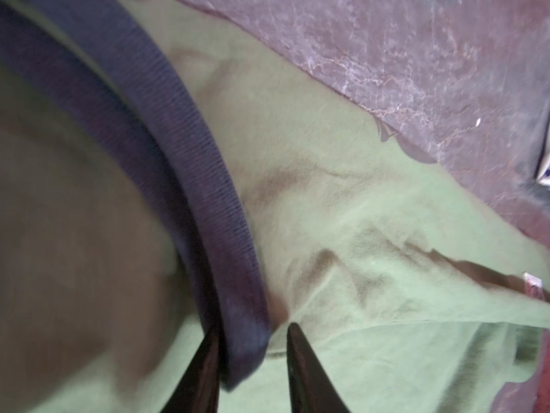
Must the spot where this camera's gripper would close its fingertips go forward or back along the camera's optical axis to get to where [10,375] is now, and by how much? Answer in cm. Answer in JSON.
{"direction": "back", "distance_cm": 2.0}

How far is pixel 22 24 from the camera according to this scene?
0.211ft

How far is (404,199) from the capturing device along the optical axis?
0.170 m

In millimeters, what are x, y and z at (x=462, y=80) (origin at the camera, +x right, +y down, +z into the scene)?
(162, -103, 217)

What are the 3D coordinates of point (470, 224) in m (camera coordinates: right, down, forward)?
(0.171, 0.014, 0.221)

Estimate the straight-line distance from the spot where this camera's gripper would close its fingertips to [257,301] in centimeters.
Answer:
1.4

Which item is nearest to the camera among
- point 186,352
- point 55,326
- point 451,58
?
point 55,326

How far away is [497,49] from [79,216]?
362 mm

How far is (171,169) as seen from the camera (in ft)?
0.288

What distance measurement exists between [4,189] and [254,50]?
11.0cm

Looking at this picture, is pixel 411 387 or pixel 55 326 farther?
pixel 411 387

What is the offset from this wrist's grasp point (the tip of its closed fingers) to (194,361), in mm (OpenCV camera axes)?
(-16, -5, -23)

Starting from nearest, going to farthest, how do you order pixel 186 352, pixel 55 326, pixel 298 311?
pixel 55 326, pixel 186 352, pixel 298 311

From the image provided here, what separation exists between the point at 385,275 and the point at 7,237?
185 millimetres

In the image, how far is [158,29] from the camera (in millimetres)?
87

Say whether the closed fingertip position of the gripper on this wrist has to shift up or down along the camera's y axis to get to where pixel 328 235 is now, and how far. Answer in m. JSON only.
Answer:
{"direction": "up", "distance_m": 0.035}

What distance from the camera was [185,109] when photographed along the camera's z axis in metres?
0.082

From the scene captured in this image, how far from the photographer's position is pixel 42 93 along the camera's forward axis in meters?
0.069

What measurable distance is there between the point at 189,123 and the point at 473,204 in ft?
0.833

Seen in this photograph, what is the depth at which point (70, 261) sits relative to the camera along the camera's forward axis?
8.0cm

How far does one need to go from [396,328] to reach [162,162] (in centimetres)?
20.1

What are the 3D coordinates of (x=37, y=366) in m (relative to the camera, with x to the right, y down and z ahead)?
(-0.088, 0.055, 0.078)

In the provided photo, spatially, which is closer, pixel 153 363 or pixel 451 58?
pixel 153 363

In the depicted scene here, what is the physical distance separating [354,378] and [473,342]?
168mm

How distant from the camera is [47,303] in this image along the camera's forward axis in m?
0.078

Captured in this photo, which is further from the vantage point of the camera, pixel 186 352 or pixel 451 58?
pixel 451 58

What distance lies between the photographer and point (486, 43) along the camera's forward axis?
0.231m
